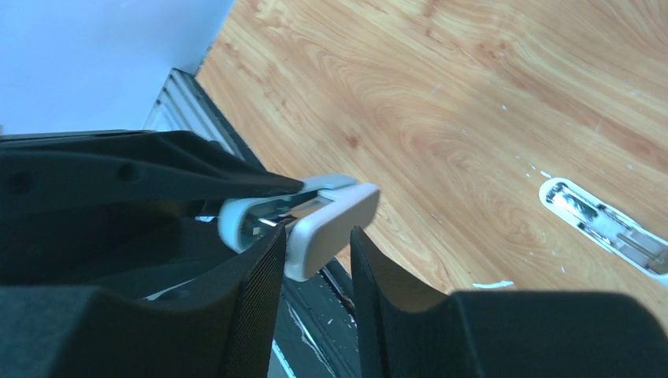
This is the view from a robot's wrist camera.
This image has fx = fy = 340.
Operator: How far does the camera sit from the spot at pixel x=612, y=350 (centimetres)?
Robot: About 3.0 cm.
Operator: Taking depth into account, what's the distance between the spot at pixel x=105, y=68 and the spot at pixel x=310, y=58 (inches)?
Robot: About 15.1 in.
